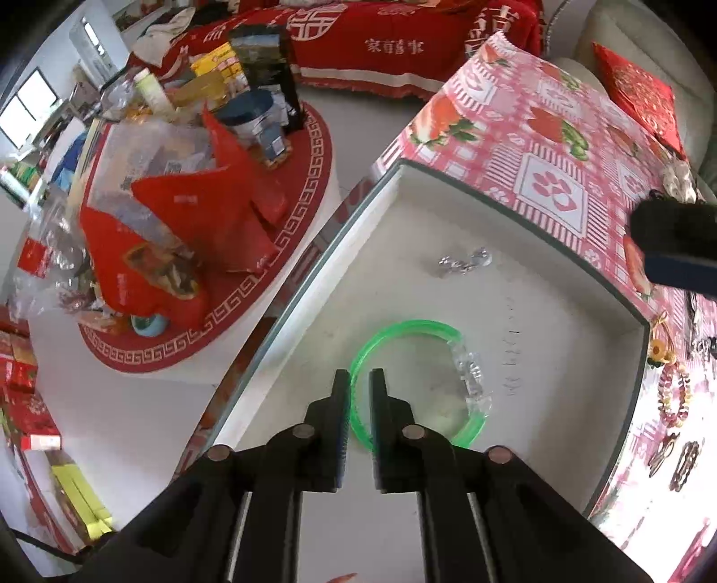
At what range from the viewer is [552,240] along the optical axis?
0.437ft

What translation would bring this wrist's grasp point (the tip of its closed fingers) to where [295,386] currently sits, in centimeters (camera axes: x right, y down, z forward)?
(-3.7, 1.0, 1.7)

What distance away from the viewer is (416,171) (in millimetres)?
151

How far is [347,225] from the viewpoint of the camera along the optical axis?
139 millimetres

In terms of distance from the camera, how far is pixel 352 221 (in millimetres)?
140

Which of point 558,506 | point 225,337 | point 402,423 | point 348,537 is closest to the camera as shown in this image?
point 558,506

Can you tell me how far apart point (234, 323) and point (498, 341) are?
1.158ft

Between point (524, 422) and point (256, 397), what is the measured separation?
15.4 cm

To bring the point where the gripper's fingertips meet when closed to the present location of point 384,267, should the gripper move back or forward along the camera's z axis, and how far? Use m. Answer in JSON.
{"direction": "forward", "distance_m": 0.034}

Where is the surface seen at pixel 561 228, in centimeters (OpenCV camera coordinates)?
(16.1, -6.3, 17.4)

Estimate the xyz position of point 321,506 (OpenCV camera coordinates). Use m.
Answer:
(-0.022, 0.112, 0.125)

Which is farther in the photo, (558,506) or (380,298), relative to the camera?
(380,298)

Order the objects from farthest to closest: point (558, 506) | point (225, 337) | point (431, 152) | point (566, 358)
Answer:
point (225, 337)
point (431, 152)
point (566, 358)
point (558, 506)

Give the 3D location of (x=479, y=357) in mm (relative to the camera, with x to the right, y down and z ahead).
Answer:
(67, 29, 145)

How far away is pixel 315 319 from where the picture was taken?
6.18 inches

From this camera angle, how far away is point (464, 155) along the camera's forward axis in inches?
7.80

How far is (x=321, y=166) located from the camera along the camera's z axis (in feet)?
1.483

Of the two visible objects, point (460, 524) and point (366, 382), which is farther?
point (366, 382)

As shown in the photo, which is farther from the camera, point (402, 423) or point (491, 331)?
point (491, 331)

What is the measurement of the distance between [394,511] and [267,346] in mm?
114

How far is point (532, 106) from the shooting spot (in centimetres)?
22.4

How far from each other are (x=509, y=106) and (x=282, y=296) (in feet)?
1.049

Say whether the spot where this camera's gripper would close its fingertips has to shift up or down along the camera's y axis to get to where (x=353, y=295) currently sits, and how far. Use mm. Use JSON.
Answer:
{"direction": "up", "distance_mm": 41}

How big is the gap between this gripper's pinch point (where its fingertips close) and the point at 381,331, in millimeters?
31

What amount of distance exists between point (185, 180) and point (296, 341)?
0.732ft

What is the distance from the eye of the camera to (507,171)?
0.192 m

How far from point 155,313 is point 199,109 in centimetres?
37.4
